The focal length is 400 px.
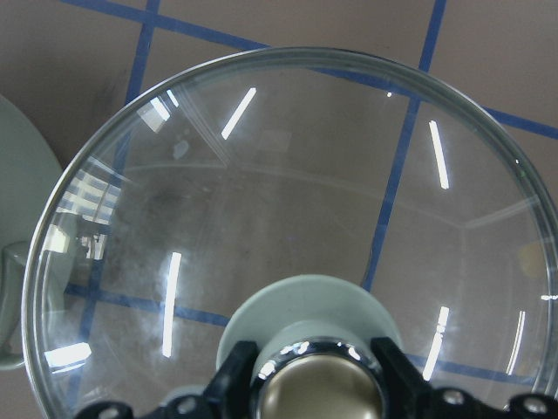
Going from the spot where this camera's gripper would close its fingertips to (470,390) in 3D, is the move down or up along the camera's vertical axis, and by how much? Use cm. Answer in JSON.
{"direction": "down", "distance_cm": 10.1}

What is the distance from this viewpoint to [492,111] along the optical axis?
36.7 centimetres

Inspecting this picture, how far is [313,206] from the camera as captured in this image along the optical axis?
0.340m

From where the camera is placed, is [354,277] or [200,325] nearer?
[200,325]

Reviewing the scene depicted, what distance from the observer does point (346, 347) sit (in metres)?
0.123

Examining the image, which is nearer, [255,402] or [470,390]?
[255,402]

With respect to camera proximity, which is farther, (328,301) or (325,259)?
(325,259)

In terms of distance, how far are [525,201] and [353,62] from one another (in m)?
0.100

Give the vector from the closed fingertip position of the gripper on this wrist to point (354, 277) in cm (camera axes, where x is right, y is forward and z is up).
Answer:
(5.3, 20.5, -0.4)

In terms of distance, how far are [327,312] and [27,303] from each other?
0.434 ft

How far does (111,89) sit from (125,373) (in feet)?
0.723

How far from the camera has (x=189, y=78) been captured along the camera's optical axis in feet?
0.601

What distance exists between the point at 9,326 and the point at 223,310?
0.163m

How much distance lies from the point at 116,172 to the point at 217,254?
13.1 cm

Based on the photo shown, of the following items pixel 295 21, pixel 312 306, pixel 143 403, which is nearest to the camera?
pixel 312 306

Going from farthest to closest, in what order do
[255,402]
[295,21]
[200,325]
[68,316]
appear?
[295,21], [200,325], [68,316], [255,402]

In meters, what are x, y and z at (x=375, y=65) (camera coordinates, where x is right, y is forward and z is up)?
(0.038, 0.169, 0.059)

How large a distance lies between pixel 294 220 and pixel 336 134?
78 mm

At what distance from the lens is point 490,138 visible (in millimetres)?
178

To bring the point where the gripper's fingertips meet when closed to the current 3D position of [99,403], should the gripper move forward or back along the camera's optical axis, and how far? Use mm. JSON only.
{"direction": "back", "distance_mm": 52}

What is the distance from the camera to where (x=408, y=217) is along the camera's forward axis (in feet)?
1.184

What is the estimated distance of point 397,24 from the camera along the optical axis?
1.153 feet

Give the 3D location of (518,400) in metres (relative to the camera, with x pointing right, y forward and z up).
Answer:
(0.059, 0.102, -0.049)

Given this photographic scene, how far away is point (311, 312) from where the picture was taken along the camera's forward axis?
146mm

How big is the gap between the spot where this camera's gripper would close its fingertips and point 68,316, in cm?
11.8

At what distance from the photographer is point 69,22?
321 millimetres

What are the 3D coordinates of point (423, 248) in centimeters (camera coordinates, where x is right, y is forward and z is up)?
(12.5, 36.2, -3.7)
